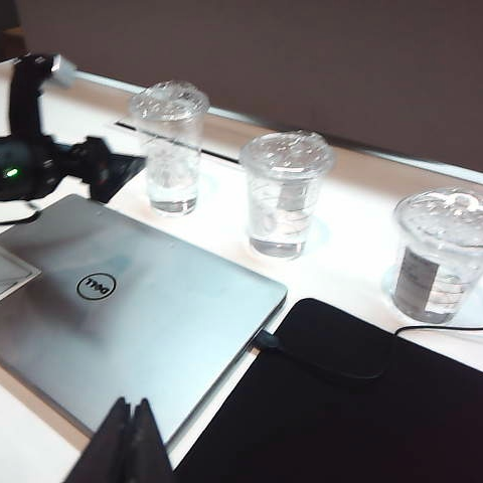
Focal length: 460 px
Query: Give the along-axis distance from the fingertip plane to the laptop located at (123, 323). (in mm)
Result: approximately 262 millimeters
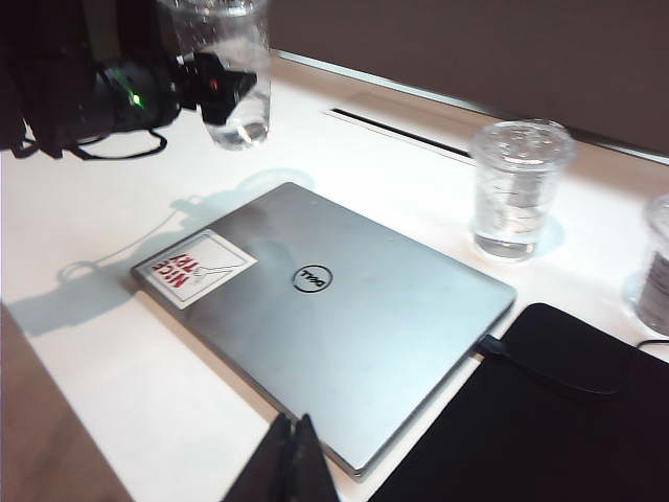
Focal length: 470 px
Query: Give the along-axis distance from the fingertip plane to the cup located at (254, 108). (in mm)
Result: approximately 421 millimeters
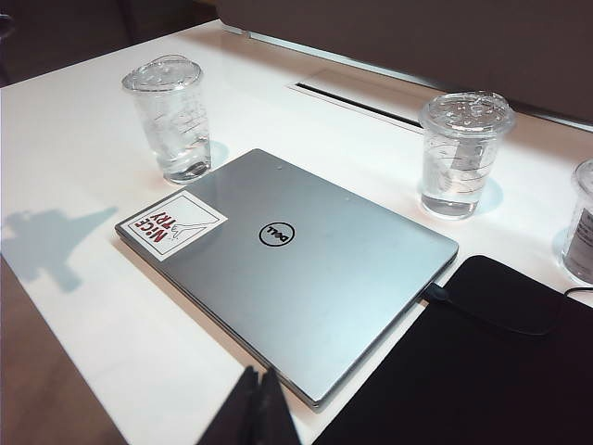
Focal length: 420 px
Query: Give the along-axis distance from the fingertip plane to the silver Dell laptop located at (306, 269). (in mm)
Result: approximately 277 millimeters
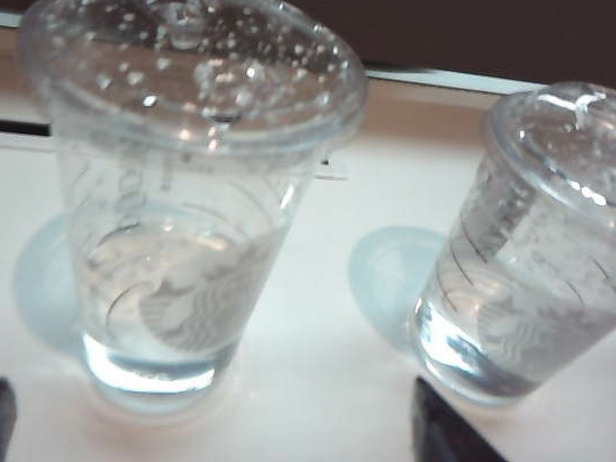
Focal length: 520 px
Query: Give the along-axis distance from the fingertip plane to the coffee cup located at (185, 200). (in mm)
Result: approximately 51 millimeters
